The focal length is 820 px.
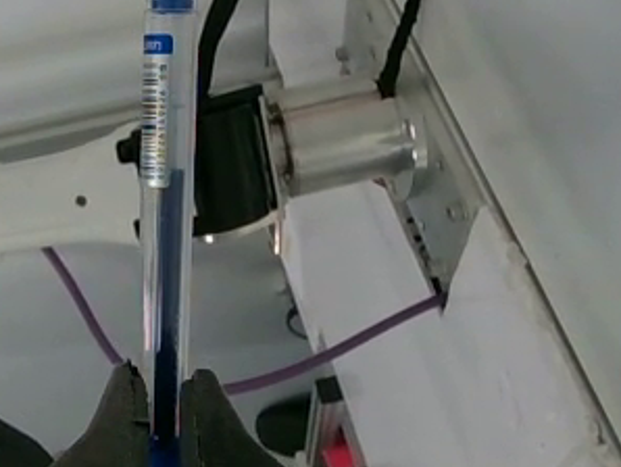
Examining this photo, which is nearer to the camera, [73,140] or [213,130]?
[213,130]

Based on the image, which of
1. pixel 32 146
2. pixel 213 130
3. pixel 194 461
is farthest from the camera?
pixel 32 146

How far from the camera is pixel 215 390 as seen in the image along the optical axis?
0.414ft

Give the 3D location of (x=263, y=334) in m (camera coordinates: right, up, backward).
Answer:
(-0.091, -0.189, -1.534)

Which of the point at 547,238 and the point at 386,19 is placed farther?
the point at 386,19

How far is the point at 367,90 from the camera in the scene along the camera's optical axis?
0.49 meters

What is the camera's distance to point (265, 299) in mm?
1442

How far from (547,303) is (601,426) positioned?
60mm

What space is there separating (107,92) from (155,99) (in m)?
0.86

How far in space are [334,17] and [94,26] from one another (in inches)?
13.45

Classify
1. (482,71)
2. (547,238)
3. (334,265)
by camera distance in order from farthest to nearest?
(334,265), (482,71), (547,238)

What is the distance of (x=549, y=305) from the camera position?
402 millimetres

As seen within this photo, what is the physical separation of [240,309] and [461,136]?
1.03 meters

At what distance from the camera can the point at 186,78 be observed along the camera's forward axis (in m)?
0.11

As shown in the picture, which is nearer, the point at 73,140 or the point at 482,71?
the point at 482,71

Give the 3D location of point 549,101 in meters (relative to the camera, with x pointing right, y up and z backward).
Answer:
(0.097, 0.054, -0.358)

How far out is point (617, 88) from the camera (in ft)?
1.02

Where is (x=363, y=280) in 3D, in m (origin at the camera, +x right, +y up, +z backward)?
(0.043, -0.041, -0.722)

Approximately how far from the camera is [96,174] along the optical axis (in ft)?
1.50

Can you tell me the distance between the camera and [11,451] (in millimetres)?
200

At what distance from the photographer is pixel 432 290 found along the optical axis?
0.54 meters

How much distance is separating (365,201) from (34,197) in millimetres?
282

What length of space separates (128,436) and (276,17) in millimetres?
746
